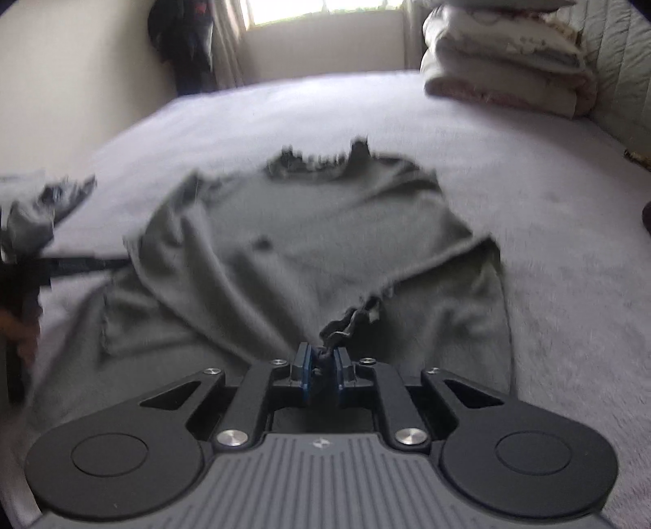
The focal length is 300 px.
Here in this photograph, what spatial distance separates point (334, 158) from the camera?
1.257ft

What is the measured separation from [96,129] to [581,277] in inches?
94.55

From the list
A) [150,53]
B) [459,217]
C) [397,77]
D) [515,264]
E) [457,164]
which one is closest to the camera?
[515,264]

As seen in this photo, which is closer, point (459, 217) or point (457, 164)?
point (459, 217)

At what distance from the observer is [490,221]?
10.22 inches

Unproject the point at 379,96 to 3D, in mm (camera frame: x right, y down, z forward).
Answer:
(168, -522, 755)

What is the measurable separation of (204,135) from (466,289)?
0.743m

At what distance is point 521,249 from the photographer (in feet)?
0.737

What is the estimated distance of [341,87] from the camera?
949mm

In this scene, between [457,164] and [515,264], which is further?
[457,164]

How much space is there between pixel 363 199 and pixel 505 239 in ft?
0.492

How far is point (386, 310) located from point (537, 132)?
22.59 inches

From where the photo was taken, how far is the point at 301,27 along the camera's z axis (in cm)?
185.2

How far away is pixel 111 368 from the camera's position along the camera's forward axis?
0.191 m

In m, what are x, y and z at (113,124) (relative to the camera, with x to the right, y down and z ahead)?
(-1.495, -1.094, 1.598)

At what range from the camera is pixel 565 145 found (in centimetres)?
39.9

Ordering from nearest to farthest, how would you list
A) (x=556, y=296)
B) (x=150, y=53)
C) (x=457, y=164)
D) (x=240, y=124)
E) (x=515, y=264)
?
1. (x=556, y=296)
2. (x=515, y=264)
3. (x=457, y=164)
4. (x=240, y=124)
5. (x=150, y=53)

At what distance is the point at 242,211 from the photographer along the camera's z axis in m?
0.334

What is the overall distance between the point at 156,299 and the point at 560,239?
1.261ft

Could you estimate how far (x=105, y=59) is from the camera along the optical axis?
4.330 feet

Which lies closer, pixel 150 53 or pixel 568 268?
pixel 568 268

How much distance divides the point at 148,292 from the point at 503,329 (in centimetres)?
29.1

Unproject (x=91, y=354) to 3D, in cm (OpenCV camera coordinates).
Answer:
(-20.2, 6.8, 20.3)
